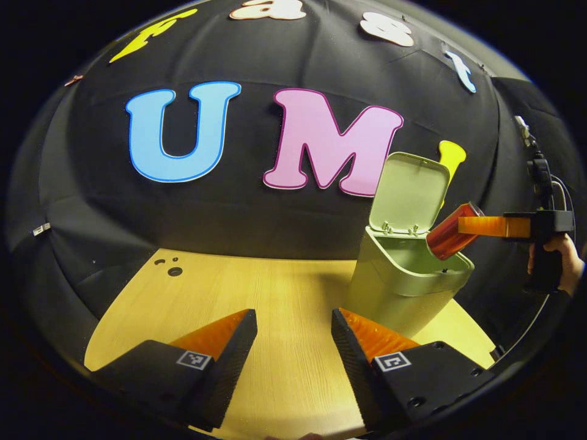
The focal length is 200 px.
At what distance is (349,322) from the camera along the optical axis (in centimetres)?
12.0

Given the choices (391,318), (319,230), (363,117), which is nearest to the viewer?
(391,318)

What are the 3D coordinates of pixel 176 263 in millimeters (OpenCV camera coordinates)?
(-413, 170, 586)

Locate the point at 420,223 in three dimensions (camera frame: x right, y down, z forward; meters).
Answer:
(0.312, 0.009, 0.408)

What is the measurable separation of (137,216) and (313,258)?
0.633m

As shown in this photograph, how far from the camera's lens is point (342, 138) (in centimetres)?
46.0

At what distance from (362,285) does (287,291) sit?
9.42 inches

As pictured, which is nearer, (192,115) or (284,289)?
(192,115)

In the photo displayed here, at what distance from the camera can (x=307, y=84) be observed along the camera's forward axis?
1.232 ft

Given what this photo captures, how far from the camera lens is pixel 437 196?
0.376 metres

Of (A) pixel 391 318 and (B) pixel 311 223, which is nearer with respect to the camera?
(A) pixel 391 318

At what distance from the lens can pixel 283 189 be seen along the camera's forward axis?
20.38 inches

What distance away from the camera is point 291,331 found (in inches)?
15.18

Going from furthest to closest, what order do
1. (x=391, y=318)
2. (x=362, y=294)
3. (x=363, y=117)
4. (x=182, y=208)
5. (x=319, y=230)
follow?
(x=319, y=230), (x=182, y=208), (x=363, y=117), (x=362, y=294), (x=391, y=318)

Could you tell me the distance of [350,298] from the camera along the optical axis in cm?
43.8

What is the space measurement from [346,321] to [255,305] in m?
0.401

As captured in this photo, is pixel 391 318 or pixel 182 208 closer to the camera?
pixel 391 318

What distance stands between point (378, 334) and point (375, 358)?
3.6 centimetres

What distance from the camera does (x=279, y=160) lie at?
1.549ft

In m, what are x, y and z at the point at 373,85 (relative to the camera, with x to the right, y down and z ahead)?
(0.221, -0.423, 0.383)

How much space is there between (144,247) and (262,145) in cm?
61.0

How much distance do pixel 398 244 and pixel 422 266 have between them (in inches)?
3.96

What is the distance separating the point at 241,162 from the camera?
461 mm
